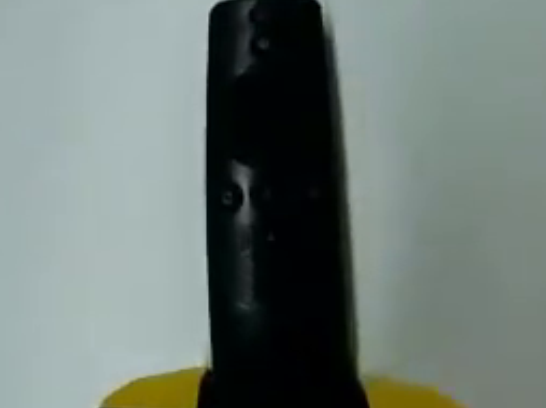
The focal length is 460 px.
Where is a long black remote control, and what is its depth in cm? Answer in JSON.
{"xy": [282, 374], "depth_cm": 10.4}
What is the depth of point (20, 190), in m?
0.144
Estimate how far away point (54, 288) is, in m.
0.134
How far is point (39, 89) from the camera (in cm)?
15.5
